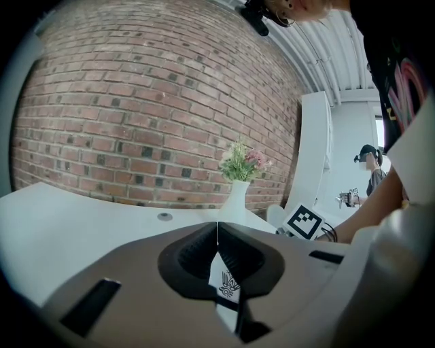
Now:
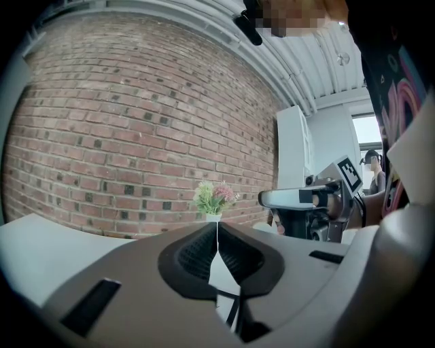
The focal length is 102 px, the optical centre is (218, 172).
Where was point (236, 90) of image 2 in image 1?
[263, 65]
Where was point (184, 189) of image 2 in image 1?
[206, 157]
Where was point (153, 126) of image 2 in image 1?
[178, 87]
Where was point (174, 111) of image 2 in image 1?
[200, 74]
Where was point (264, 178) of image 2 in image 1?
[284, 160]
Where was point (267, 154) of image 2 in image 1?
[289, 136]
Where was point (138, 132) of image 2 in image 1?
[162, 91]
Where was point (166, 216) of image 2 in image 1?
[185, 184]
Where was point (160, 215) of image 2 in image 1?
[178, 182]
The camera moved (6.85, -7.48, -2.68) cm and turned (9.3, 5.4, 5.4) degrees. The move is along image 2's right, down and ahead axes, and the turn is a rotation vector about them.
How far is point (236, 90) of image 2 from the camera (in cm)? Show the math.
Same point in image 1: (263, 65)
Lens distortion: too large to triangulate
Depth by eye ≈ 76.9 cm
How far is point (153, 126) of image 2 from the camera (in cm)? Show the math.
Same point in image 1: (178, 87)
Lens distortion: too large to triangulate
Depth by eye ≈ 43.3 cm
